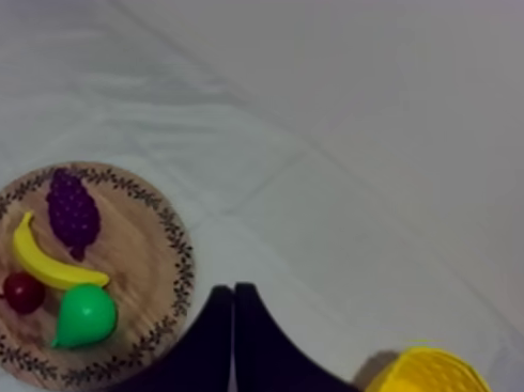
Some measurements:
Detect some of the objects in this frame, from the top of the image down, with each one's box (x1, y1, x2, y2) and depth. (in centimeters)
- purple toy grapes: [46, 169, 101, 261]; 46.0 cm
- yellow toy banana: [13, 211, 109, 289]; 43.3 cm
- green toy pear: [51, 284, 117, 348]; 40.2 cm

